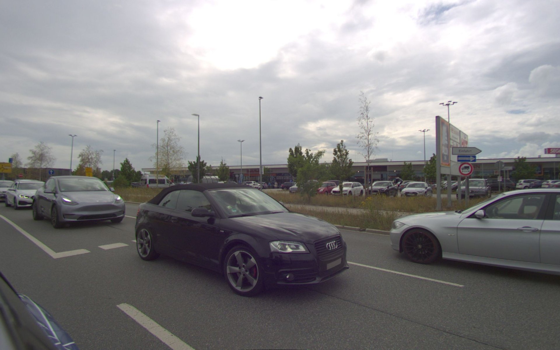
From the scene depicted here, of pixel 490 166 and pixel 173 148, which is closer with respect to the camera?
pixel 173 148

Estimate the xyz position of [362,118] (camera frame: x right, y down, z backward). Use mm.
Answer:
(5275, -3296, -17656)

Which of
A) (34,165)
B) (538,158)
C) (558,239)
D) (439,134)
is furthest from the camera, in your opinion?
(538,158)

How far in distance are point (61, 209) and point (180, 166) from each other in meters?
24.5

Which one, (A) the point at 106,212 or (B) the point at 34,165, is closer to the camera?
(A) the point at 106,212

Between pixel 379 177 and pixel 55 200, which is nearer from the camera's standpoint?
pixel 55 200

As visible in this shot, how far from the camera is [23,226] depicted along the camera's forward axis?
9587mm

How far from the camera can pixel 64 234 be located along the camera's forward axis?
26.0 feet

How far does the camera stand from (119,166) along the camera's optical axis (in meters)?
46.2

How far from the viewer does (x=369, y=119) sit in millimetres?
17348

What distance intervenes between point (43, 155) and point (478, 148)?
6092cm

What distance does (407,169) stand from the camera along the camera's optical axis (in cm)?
7209

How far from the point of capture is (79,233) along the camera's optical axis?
8108 millimetres

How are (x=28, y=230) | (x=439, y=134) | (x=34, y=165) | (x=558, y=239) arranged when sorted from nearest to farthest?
(x=558, y=239) < (x=28, y=230) < (x=439, y=134) < (x=34, y=165)

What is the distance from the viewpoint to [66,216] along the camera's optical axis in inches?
337

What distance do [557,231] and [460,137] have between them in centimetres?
1605

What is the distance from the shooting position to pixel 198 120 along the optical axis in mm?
25685

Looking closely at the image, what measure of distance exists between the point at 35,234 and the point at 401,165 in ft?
232

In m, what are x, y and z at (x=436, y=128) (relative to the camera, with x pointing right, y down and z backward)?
(7.91, -2.18, -14.28)

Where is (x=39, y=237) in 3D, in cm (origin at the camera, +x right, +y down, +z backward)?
(-608, 160, -748)

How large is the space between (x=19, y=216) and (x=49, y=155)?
4708 cm

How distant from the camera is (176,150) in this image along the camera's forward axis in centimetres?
3170

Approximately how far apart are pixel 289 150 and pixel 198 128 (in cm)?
863
